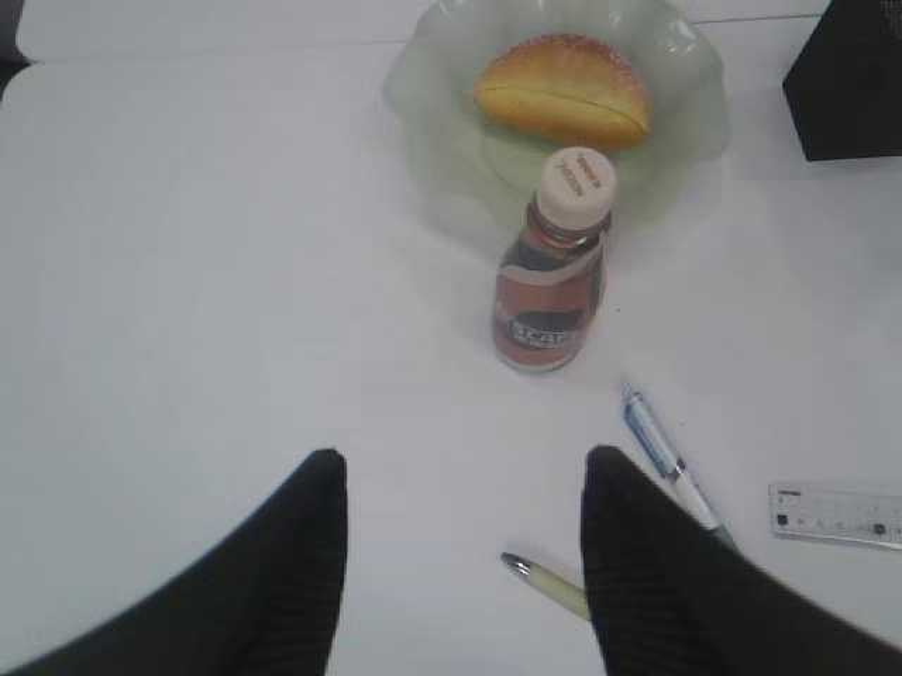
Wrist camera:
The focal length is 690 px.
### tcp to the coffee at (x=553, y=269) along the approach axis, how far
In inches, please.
I'd say 7.8in.

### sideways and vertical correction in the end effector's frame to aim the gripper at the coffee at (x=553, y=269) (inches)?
Shift 1.7in to the right and 0.8in down.

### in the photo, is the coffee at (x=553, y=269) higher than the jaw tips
Yes.

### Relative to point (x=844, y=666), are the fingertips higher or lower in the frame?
In the frame, the fingertips appear higher than point (x=844, y=666).

